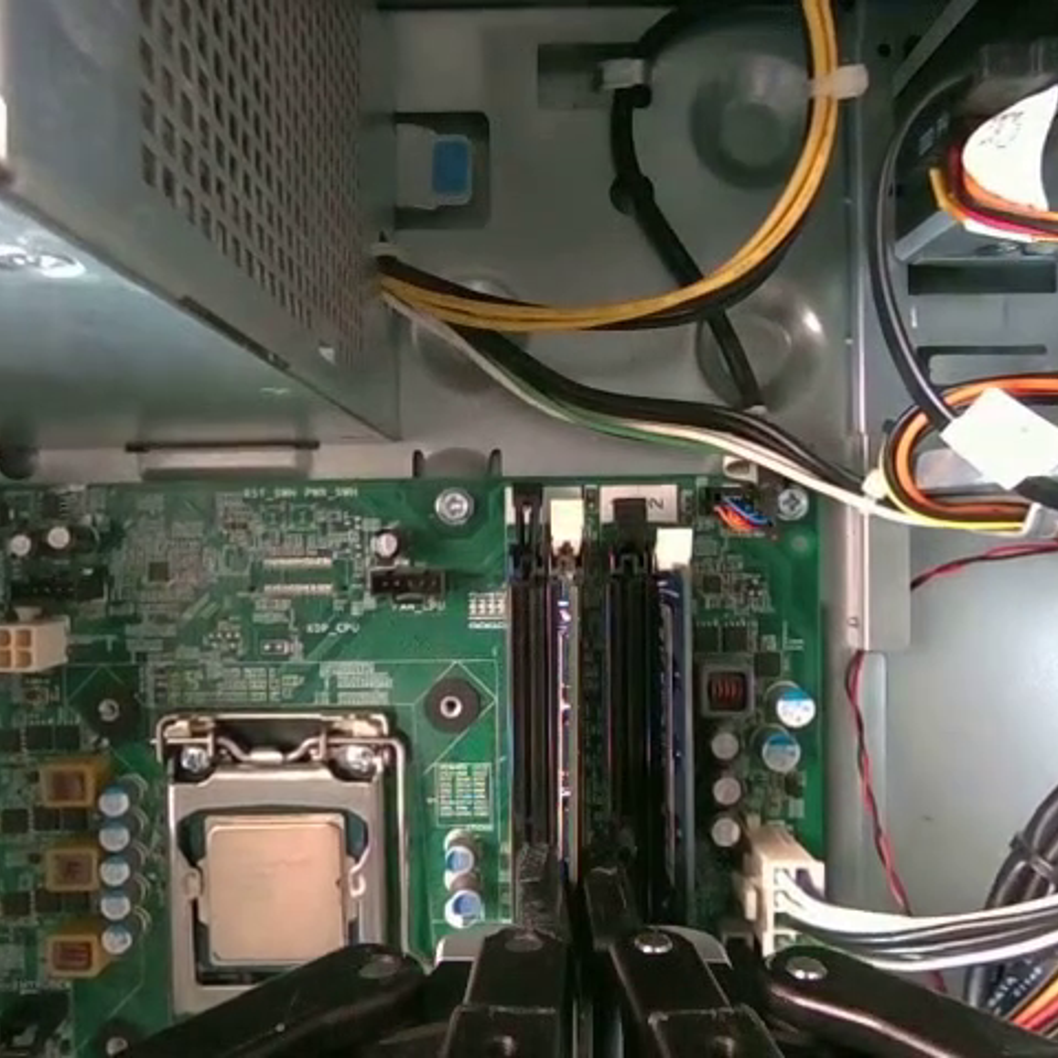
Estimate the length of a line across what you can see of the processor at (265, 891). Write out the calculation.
True span ≈ 3.1 cm
Opposite edges: (201, 893), (346, 889)
Span in the image = sqrt((346 - 201)^2 + (893 - 889)^2) = 145 px
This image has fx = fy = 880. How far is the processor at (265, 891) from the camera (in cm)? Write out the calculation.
Distance = focal length * true span / span in the image = 880 * 3.1 / 145 = 18.8 cm
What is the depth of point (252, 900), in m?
0.185
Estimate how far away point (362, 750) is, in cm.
18.8
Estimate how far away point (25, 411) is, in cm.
14.2
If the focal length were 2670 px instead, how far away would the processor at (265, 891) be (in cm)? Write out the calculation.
Distance = focal length * true span / span in the image = 2670 * 3.1 / 145 = 57.1 cm
